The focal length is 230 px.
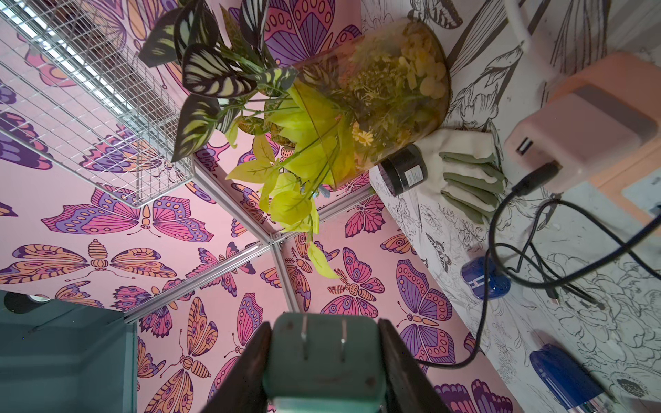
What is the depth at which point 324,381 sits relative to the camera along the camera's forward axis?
7.2 cm

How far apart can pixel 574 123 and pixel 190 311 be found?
3.204 feet

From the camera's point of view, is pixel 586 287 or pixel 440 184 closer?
pixel 586 287

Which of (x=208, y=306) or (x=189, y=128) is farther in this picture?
(x=208, y=306)

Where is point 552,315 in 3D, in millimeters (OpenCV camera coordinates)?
(274, 126, 279)

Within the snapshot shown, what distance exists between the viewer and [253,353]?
2.99 inches

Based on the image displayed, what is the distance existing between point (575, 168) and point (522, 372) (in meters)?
0.461

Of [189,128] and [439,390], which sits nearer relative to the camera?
[189,128]

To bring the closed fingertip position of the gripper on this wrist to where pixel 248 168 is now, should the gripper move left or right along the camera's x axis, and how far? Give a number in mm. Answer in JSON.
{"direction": "left", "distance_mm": 110}

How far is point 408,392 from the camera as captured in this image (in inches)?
2.44

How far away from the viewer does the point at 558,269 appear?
0.242 metres

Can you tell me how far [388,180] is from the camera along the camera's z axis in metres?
0.385

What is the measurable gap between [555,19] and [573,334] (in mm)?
301

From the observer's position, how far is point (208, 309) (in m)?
0.787

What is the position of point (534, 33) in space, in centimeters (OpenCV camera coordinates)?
(15.6, -11.7, 17.2)

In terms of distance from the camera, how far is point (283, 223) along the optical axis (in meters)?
0.217

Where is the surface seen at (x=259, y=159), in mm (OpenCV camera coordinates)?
(-101, -62, 361)

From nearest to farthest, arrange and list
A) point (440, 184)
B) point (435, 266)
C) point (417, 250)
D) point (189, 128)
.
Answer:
1. point (189, 128)
2. point (440, 184)
3. point (435, 266)
4. point (417, 250)

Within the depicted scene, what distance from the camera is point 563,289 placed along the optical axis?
24.7 cm

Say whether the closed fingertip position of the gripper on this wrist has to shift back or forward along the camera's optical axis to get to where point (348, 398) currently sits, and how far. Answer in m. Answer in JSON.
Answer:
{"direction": "back", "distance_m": 0.026}

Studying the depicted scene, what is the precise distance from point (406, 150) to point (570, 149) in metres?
0.271

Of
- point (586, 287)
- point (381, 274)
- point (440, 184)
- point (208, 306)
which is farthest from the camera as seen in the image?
point (208, 306)

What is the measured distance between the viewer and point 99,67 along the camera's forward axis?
0.304m

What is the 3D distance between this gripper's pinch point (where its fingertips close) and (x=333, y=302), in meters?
0.668

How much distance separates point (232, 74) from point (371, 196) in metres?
0.694

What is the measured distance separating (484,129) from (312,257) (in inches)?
8.90

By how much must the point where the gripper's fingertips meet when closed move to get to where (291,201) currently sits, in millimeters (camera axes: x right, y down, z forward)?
(-37, -52, 155)
